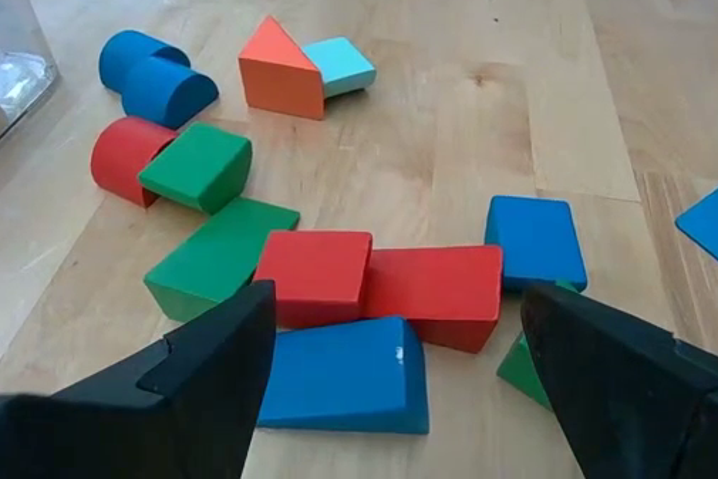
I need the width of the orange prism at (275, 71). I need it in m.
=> 0.045 m
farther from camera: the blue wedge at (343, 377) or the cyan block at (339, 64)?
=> the cyan block
